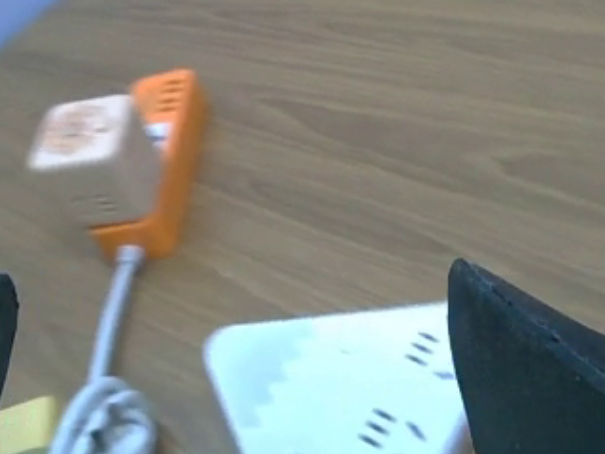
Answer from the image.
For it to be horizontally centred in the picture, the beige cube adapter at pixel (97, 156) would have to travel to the right.
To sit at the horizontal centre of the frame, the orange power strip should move right.
